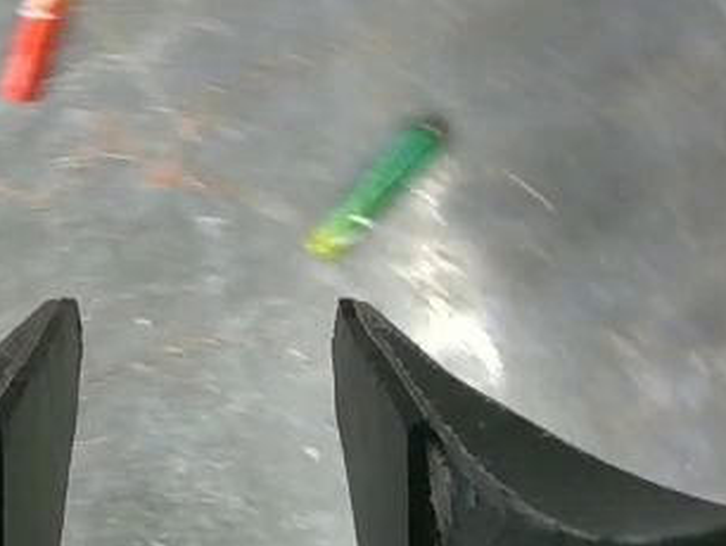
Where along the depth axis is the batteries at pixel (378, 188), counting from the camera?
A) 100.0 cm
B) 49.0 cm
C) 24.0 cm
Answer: C)
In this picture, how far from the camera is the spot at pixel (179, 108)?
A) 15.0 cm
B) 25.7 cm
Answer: B)
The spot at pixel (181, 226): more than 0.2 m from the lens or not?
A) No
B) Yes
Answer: B)
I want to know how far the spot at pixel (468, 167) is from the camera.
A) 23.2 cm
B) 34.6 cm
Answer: A)
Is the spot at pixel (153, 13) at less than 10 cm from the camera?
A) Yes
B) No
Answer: B)
